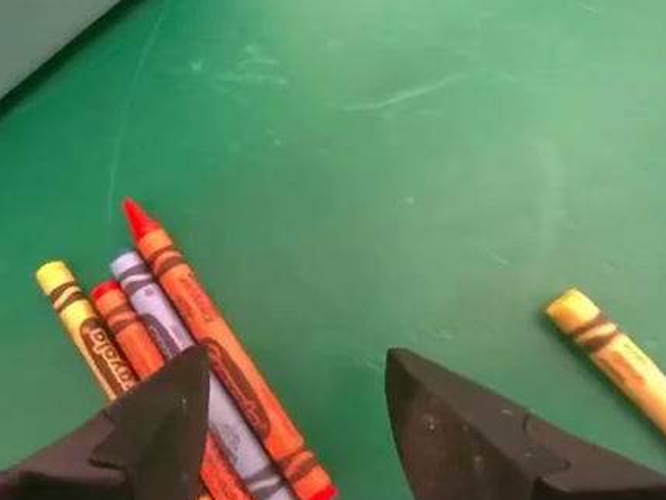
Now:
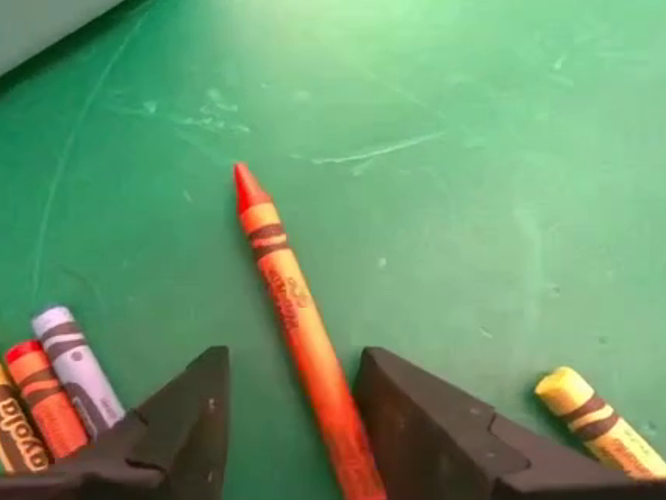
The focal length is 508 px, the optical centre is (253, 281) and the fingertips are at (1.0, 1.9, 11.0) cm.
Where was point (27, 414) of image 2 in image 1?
[113, 341]
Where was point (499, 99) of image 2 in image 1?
[525, 34]
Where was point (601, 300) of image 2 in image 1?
[613, 228]
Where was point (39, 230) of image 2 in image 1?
[110, 182]
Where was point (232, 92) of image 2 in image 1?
[268, 47]
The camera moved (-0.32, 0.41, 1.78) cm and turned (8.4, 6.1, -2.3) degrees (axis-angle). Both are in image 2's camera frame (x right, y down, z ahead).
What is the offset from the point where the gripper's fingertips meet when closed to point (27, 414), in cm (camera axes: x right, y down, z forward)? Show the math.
Match in image 1: (113, 341)
Lens distortion: small, but the parallax is too slight for a reliable depth
Depth by eye ≈ 10.9 cm
Right of the camera = (x - centre x) × depth / focal length = (27 - 253) × 10.9 / 508 = -4.8 cm
Down from the camera = (y - centre y) × depth / focal length = (414 - 281) × 10.9 / 508 = 2.9 cm
Offset = (right, down, depth) - fingertips = (-4.8, 2.9, 10.9) - (1.0, 1.9, 11.0) = (-5.8, 1.0, -0.1) cm
Between the fingers? no
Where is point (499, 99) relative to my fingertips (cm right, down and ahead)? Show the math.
Match in image 1: (525, 34)
Lens distortion: small
Corrected for the turn = (525, 34) rotated by (-8.4, -6.1, 2.3) degrees = (454, 139)
Disparity in x = 454 - 499 = -45 px
Pixels from centre = 454 - 253 = 201 px
Depth = (focal length × move right - pixels from centre × move ahead) / disparity = (508 × (-0.32) - 201 × 1.78) / (-45) = (-162.56 - 357.78) / (-45) = -520.34 / (-45) = 11.6 cm
Right of the camera = (x - centre x) × depth / focal length = (499 - 253) × 11.6 / 508 = 5.6 cm
Down from the camera = (y - centre y) × depth / focal length = (99 - 281) × 11.6 / 508 = -4.2 cm
Offset = (right, down, depth) - fingertips = (5.6, -4.2, 11.6) - (1.0, 1.9, 11.0) = (4.6, -6.1, 0.6) cm
Between the fingers? no
